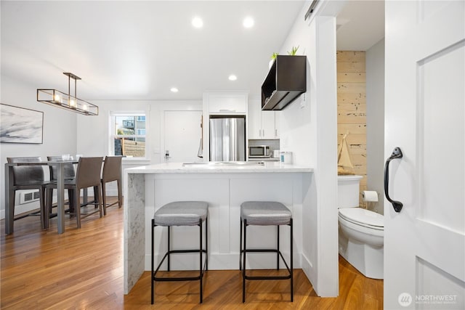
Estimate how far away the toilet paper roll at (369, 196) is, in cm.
214.1
